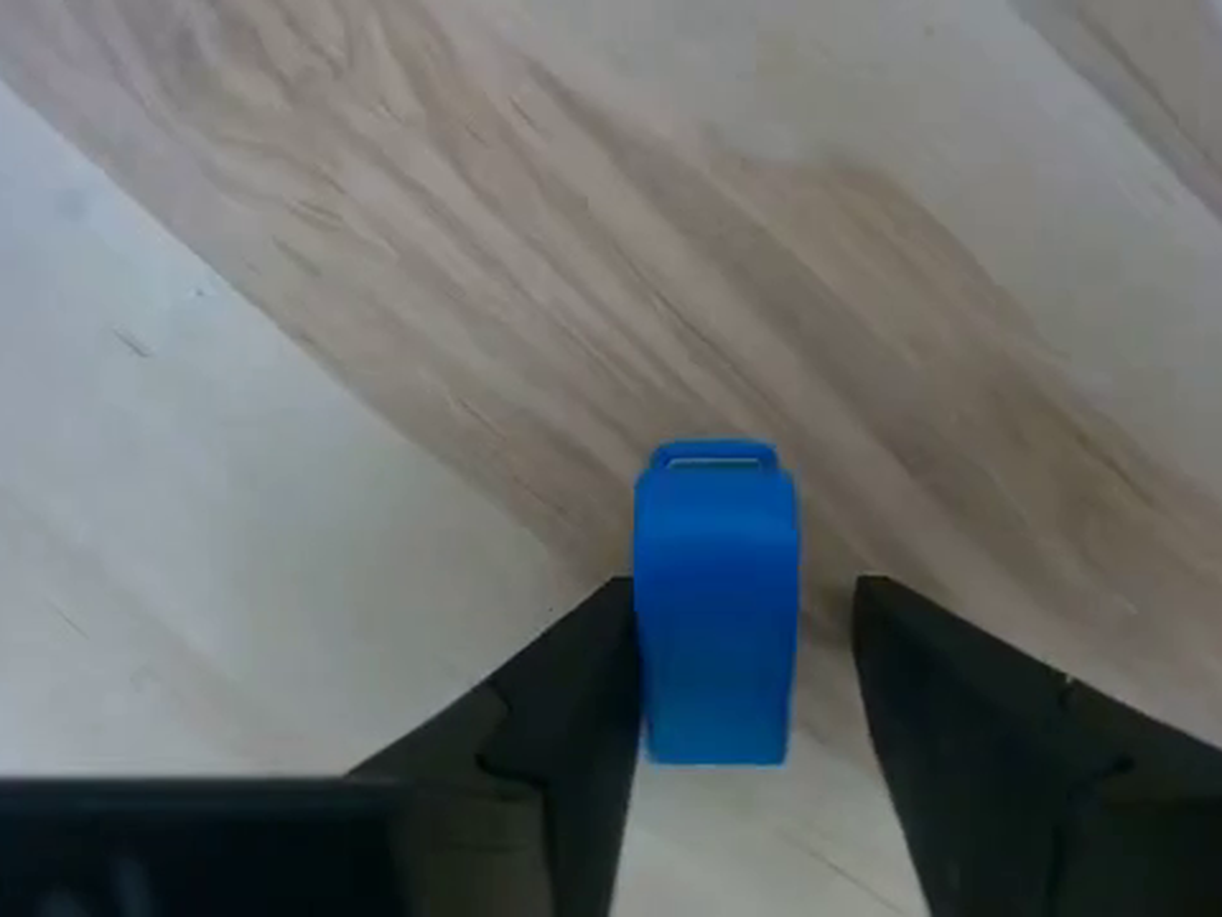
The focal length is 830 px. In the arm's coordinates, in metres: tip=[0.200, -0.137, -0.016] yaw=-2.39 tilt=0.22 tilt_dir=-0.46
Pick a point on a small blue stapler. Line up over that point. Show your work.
Small blue stapler: at (716, 599)
Spot straight below the gripper: (756, 610)
Gap right in the image ≈ -0.004 m
Gap up in the image ≈ 0.008 m
Image right, in the arm's axes = (cos(yaw), sin(yaw)) = (cos(-2.39), sin(-2.39)) = (-0.731, -0.683)
Image up, in the arm's axes = (-sin(yaw), cos(yaw)) = (0.683, -0.731)
Move = gap right × image right + gap up × image up = -0.004 × (-0.731, -0.683) + 0.008 × (0.683, -0.731) = (0.008, -0.003) m
Target = tip + move = (0.200, -0.137) + (0.008, -0.003) = (0.208, -0.140) m
Distance to move = √(0.008² + (-0.003)²) = 0.009 m
Lined up already (within 0.02 m)? 0.009 < 0.02, so yes
